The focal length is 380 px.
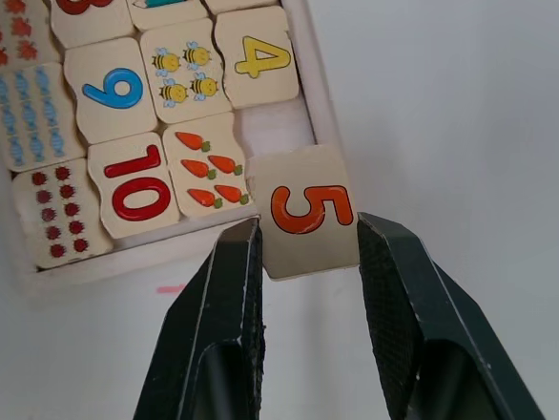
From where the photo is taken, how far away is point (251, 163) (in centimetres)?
10.3

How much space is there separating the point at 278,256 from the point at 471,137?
0.106 metres

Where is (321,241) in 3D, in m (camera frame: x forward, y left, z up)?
(0.096, -0.011, -0.008)

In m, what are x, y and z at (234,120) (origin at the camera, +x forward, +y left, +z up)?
(0.139, 0.017, 0.033)

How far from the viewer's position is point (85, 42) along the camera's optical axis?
0.431 ft

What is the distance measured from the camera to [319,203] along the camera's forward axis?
0.320 ft

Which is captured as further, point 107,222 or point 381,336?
point 107,222

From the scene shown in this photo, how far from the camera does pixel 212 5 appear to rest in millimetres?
135

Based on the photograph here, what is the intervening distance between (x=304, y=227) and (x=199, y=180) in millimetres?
57

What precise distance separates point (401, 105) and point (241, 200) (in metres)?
0.074

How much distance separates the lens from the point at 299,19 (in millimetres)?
141

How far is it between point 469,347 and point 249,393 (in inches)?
1.47

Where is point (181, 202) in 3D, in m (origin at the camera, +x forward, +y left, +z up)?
(0.138, 0.036, 0.003)

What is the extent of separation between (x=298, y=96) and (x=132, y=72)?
0.062 metres

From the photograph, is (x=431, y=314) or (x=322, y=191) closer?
(x=431, y=314)

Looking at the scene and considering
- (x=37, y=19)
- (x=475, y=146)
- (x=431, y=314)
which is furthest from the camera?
(x=475, y=146)

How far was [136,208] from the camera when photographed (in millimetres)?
136

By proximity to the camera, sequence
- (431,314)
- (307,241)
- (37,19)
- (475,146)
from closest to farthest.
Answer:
1. (431,314)
2. (307,241)
3. (37,19)
4. (475,146)

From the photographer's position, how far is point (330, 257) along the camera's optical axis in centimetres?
9.6

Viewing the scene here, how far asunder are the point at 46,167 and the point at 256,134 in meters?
0.077

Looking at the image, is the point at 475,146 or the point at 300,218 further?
the point at 475,146

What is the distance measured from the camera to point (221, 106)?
0.454 feet

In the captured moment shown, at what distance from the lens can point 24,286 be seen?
138 millimetres
